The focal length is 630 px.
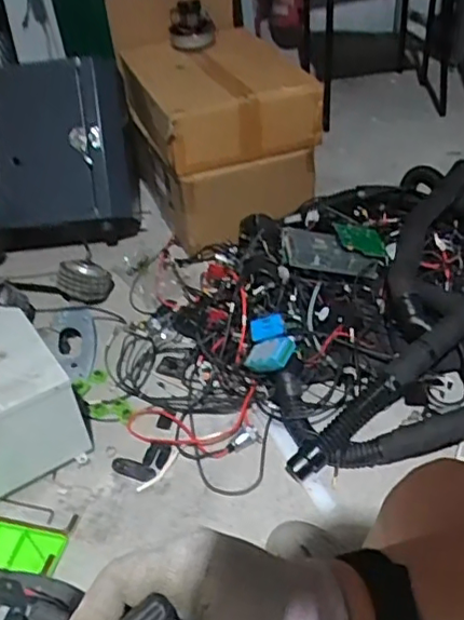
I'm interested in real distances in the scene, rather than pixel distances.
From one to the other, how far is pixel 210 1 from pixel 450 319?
99.3 centimetres

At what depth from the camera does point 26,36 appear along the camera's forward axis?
6.810 feet

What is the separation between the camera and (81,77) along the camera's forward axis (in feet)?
4.935

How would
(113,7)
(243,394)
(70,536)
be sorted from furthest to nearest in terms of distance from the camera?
(113,7)
(243,394)
(70,536)

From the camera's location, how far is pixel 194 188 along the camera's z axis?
1466 mm

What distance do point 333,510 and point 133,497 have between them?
0.351 metres

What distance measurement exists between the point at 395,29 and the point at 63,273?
5.129 ft

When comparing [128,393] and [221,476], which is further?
[128,393]

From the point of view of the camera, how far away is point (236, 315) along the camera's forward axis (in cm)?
132.0

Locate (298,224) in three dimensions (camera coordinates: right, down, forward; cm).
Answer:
(15.1, -19.5, 144.5)

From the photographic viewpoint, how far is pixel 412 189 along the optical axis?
1.486 m

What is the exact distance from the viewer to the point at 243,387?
124.3 centimetres

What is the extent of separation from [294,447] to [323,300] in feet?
1.117

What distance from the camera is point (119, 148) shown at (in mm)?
1610

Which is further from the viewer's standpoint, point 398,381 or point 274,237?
point 274,237

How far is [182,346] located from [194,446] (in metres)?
0.253

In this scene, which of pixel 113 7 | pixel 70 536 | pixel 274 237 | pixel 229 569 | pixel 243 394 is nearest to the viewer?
pixel 229 569

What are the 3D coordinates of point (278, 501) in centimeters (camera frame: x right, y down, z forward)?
(8.1, 33.2, 107.5)

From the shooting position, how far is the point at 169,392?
1.278 metres

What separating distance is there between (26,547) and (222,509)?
335 mm

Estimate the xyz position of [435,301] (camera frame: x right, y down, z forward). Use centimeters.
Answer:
(41.1, -1.6, 127.6)

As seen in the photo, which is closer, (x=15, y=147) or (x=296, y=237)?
(x=296, y=237)

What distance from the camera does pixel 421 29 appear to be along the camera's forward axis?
2174 mm
